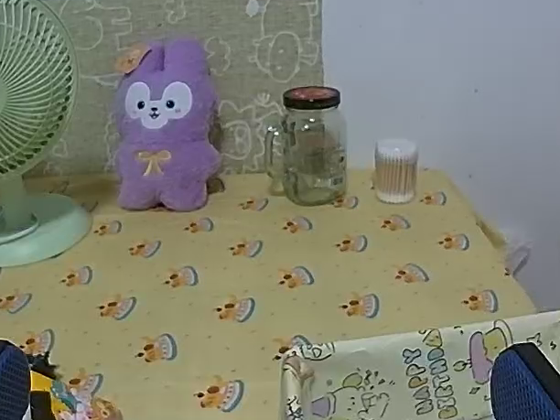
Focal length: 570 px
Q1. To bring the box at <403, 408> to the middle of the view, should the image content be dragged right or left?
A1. left

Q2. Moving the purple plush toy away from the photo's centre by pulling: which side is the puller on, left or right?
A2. left

